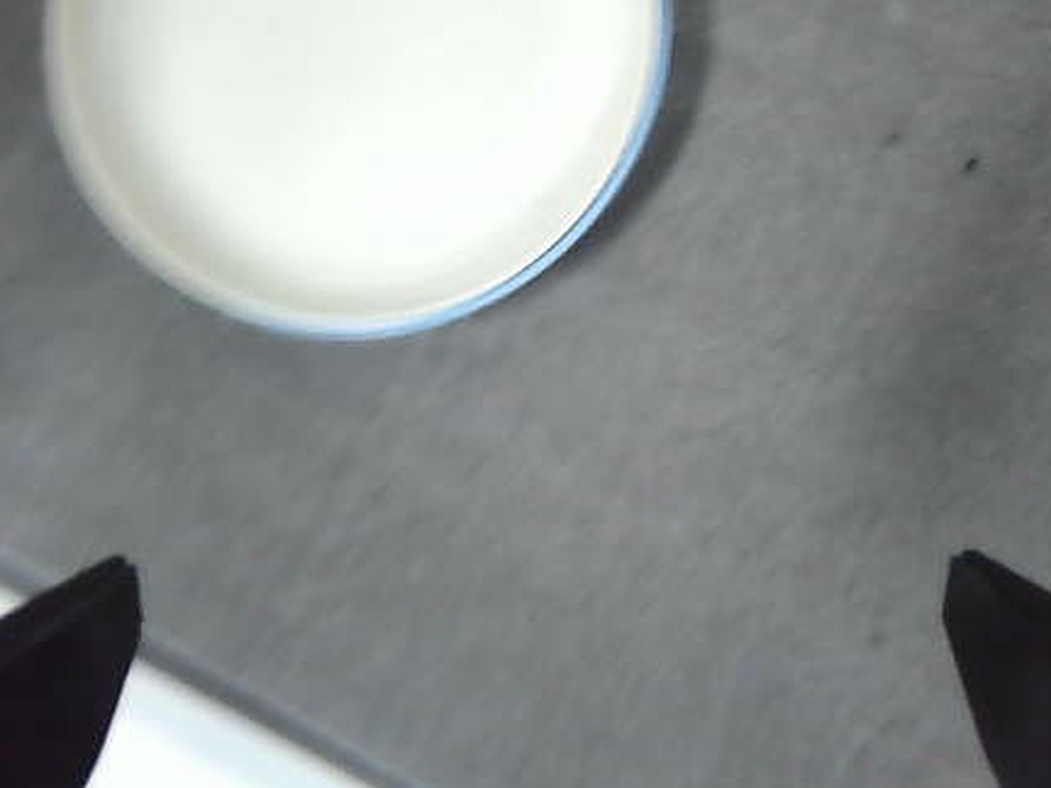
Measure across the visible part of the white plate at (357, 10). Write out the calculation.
Real size ~ 21.4 cm
Opposite edges: (47, 40), (669, 40)
Size in pixels = 669 - 47 = 622 px
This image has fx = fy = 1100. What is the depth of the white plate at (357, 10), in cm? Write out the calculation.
Distance = focal length * real size / size in pixels = 1100 * 21.4 / 622 = 37.8 cm
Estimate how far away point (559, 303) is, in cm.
36.2
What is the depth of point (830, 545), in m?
0.334
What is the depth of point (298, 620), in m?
0.365
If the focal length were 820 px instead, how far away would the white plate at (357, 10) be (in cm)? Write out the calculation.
Distance = focal length * real size / size in pixels = 820 * 21.4 / 622 = 28.2 cm
